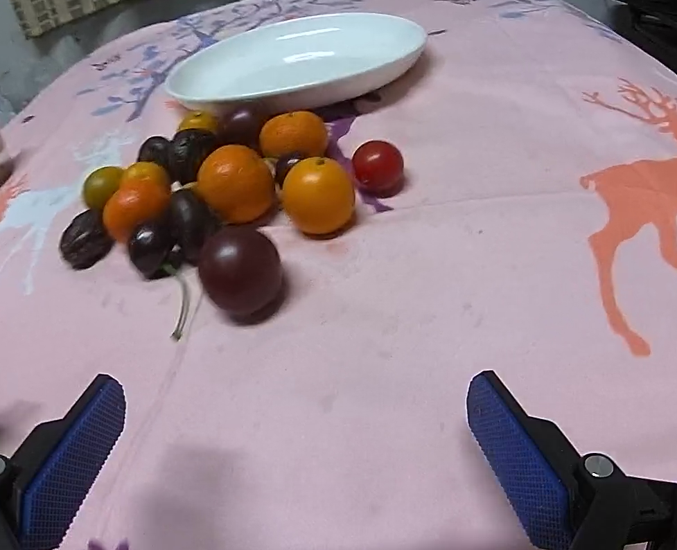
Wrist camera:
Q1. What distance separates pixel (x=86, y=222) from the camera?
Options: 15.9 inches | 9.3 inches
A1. 9.3 inches

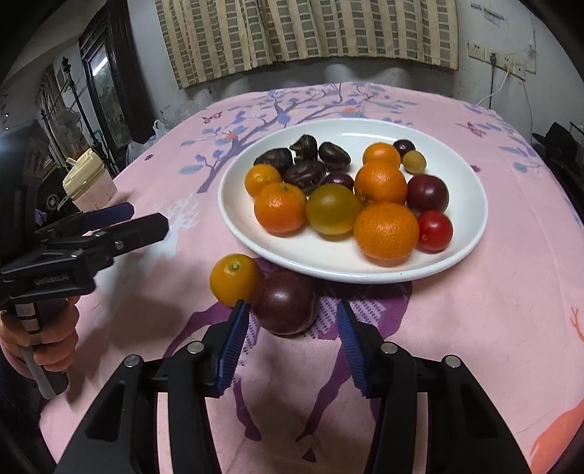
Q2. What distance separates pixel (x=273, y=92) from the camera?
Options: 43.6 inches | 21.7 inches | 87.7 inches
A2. 21.7 inches

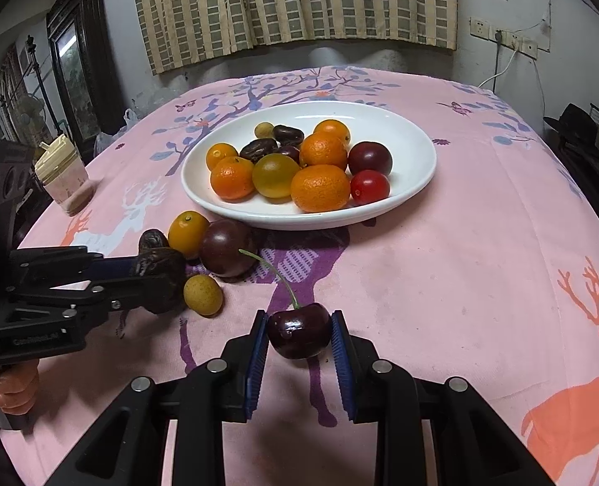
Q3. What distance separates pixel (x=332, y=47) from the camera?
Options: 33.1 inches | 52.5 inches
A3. 33.1 inches

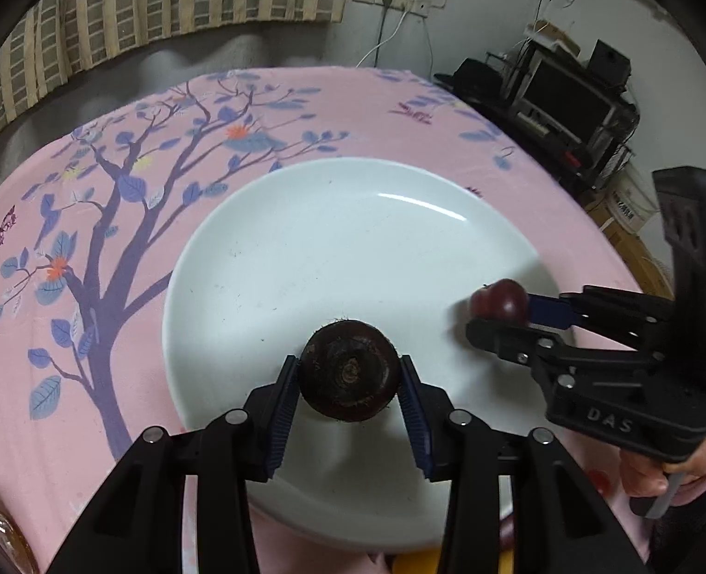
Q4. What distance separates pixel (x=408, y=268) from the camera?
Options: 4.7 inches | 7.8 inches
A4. 7.8 inches

